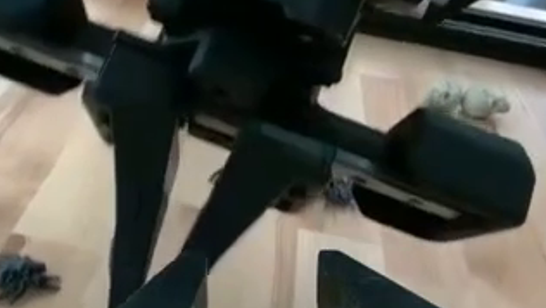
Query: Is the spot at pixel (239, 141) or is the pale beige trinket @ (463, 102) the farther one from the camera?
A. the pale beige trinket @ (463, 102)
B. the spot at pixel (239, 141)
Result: A.
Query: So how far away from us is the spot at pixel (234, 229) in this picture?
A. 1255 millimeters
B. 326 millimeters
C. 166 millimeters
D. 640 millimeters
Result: C.
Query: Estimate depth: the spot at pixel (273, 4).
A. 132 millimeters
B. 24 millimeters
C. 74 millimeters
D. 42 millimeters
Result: A.
